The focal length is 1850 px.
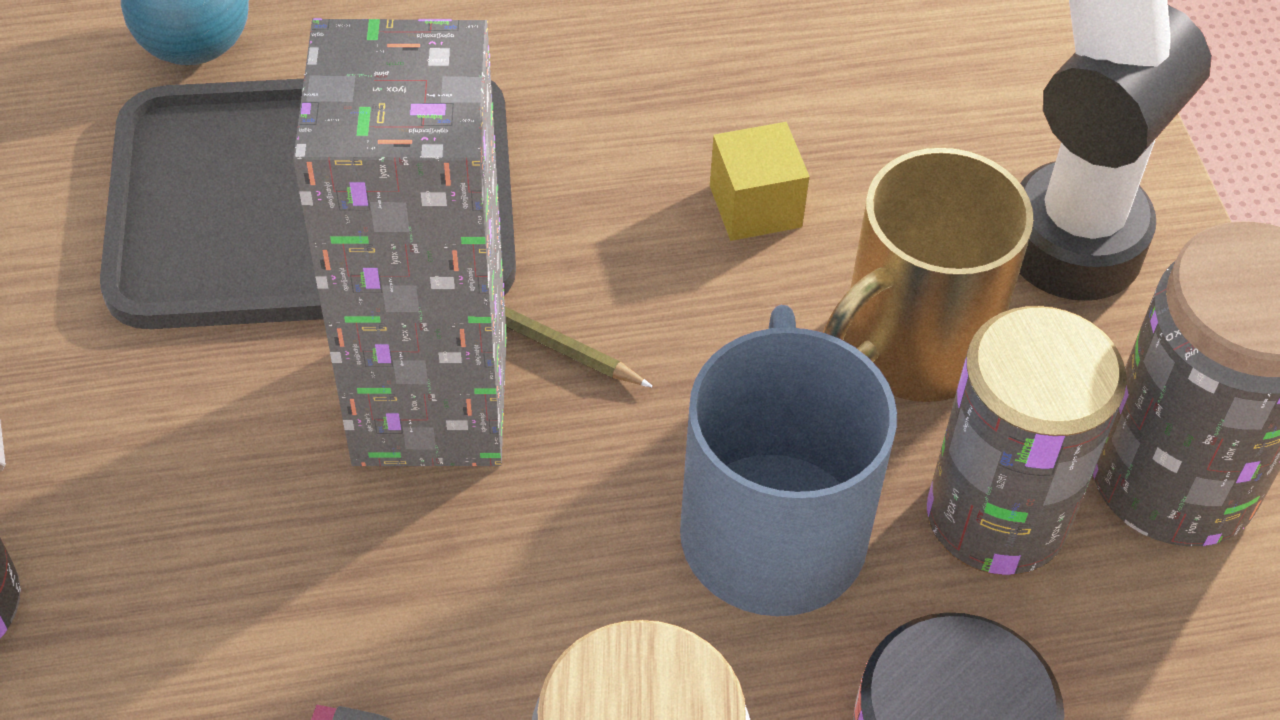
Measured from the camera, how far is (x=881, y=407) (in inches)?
31.14

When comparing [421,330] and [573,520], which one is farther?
[573,520]

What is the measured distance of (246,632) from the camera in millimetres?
820

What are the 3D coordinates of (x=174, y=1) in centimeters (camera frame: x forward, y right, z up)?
(97.4, -24.5, 18.9)

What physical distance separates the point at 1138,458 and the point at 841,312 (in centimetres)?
14.6

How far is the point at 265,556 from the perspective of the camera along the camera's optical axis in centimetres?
84.3

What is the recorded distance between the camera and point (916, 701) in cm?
76.9

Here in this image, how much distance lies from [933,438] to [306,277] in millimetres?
323

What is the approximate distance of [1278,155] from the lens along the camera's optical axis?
220.4 cm

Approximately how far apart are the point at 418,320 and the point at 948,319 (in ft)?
0.801

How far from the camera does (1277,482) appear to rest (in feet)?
2.882

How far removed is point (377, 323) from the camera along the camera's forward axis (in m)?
0.784

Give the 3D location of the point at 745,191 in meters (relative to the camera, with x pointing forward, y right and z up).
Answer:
(0.931, 0.053, 0.085)

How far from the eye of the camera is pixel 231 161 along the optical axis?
0.981 metres

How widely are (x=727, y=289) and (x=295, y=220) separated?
22.6cm

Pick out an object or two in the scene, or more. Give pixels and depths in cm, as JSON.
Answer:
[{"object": "can", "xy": [1024, 438], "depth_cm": 75.5}, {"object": "cube", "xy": [758, 181], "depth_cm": 93.2}]

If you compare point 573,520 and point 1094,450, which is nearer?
point 1094,450
